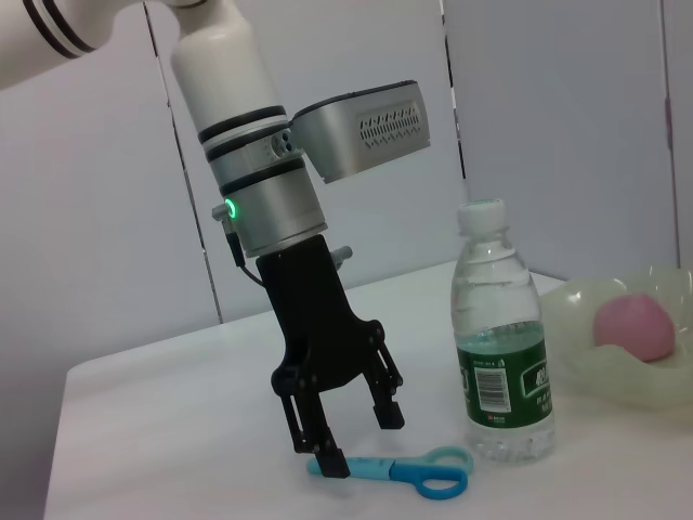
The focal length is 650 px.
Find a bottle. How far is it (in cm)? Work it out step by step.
Pixel: (496, 311)
Edge pixels: (482, 200), (514, 462)
Size in pixels = √((514 - 482)² + (462 - 200)²) = 264 px
Actual size ≈ 18.1 cm
Depth = focal length × actual size / size in pixels = 650 × 18.1 / 264 = 44.6 cm
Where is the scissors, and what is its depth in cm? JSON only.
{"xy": [413, 470], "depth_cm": 45.3}
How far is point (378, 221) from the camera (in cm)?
96.8
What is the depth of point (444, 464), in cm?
46.2
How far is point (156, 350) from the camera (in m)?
0.842
